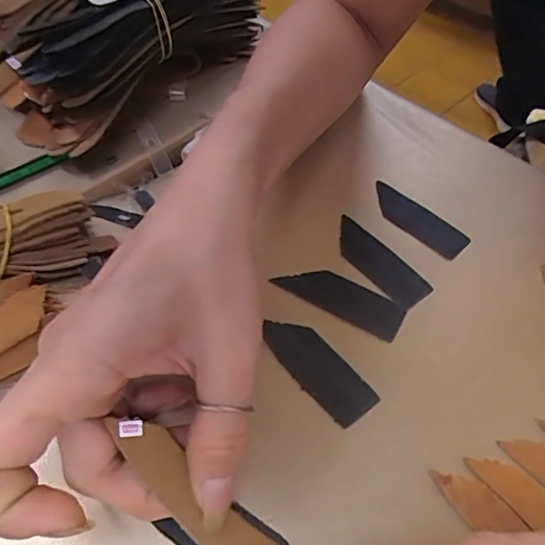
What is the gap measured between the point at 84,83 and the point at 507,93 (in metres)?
1.51

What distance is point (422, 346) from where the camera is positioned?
258mm

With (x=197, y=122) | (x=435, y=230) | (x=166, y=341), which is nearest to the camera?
(x=166, y=341)

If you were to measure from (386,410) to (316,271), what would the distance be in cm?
8.0

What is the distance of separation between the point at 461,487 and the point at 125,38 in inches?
11.14

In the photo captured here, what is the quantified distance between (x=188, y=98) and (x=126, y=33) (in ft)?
0.23

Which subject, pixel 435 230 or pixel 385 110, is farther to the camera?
pixel 385 110

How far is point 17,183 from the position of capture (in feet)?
0.99

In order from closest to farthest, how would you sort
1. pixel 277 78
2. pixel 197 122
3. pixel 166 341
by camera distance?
pixel 166 341 → pixel 277 78 → pixel 197 122

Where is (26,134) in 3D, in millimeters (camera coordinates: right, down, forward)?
(-151, -85, 326)

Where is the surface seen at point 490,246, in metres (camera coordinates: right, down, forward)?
(0.123, -0.015, 0.301)

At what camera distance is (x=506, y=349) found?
0.862 ft

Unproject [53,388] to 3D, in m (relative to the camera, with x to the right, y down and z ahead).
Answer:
(-0.065, 0.034, 0.163)

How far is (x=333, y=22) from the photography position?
12.26 inches

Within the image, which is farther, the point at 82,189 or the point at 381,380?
the point at 82,189

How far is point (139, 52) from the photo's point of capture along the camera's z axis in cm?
31.4

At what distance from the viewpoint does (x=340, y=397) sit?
0.24 meters

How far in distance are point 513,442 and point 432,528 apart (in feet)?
0.18

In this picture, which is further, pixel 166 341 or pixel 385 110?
pixel 385 110

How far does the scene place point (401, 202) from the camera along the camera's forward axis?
0.32 metres

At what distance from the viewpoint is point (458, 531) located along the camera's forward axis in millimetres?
204

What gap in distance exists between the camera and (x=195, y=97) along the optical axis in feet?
1.22

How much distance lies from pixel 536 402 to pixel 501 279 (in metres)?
0.07
